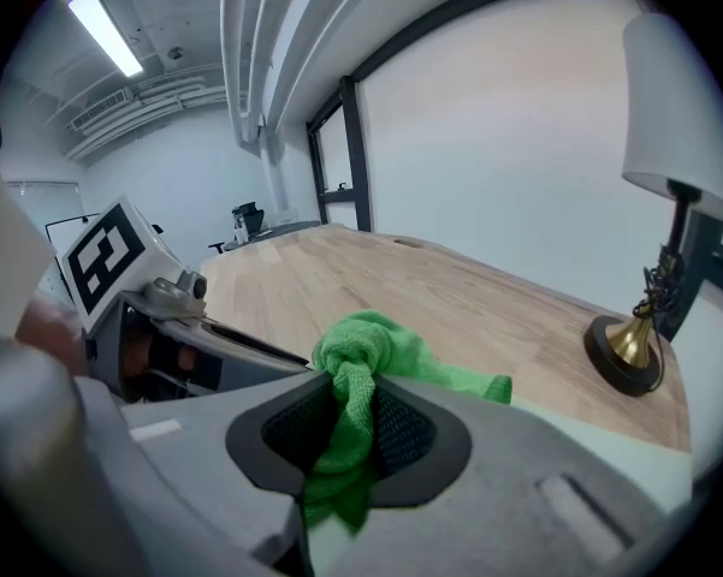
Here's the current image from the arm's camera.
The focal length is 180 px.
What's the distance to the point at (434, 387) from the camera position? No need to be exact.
82 millimeters
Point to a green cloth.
(365, 360)
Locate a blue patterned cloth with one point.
Blue patterned cloth not visible
